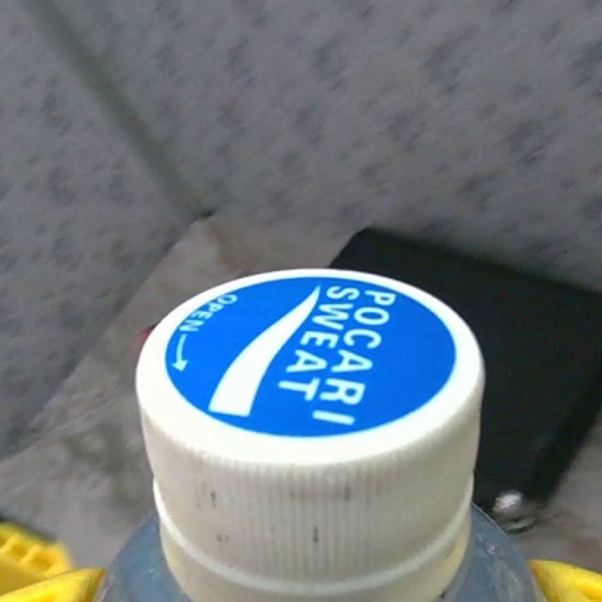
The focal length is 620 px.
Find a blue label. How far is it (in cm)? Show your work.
Position in the image: (303, 356)
Edges: (166, 356), (454, 356)
Apparent size = 454 - 166 = 288 px
Physical size: about 3.3 cm
Depth = focal length * physical size / apparent size = 620 * 3.3 / 288 = 7.1 cm
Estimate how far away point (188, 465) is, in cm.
6.2
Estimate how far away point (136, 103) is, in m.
0.791
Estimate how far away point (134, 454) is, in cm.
70.0
